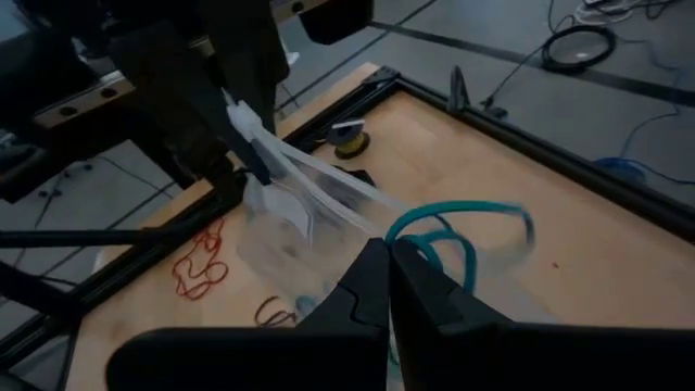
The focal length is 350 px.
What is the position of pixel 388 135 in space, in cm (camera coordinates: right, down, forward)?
(6.4, -10.4, 59.5)

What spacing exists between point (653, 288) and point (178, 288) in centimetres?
60.2

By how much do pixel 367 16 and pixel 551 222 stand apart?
0.949 feet

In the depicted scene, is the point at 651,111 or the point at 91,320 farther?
the point at 651,111

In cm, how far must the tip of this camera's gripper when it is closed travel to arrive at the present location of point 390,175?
42.4

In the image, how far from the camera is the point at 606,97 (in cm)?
138.2

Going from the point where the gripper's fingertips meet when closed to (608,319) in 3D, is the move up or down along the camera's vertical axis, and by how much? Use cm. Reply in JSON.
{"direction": "down", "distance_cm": 8.4}

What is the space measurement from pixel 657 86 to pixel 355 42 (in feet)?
6.995

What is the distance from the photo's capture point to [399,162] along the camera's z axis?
53.7cm

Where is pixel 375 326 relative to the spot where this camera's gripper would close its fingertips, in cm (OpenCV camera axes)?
(-0.6, 0.3, -5.0)

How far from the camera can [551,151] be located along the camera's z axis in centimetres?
40.8

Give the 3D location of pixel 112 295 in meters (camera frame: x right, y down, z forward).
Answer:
(-0.433, 0.180, 0.633)

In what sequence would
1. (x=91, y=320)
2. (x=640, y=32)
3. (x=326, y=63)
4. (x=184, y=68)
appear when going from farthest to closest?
1. (x=326, y=63)
2. (x=640, y=32)
3. (x=91, y=320)
4. (x=184, y=68)

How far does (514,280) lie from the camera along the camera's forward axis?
1.128ft

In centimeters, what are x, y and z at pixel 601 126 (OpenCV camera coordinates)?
(93.9, -26.4, 130.4)

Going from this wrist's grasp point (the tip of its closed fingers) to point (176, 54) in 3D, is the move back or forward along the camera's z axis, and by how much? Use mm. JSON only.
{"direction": "forward", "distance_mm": 42}

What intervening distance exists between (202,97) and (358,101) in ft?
1.862

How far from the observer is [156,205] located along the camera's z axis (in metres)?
2.418

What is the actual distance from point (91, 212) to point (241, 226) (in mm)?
2975

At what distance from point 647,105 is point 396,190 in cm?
132.4

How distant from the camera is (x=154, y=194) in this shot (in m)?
2.552

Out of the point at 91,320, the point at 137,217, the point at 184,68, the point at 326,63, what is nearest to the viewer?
the point at 184,68

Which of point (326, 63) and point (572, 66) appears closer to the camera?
point (572, 66)

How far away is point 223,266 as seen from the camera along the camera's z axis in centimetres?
55.3

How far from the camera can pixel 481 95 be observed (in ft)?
5.700

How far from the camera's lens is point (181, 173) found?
94.0cm

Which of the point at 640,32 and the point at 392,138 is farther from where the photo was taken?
the point at 640,32
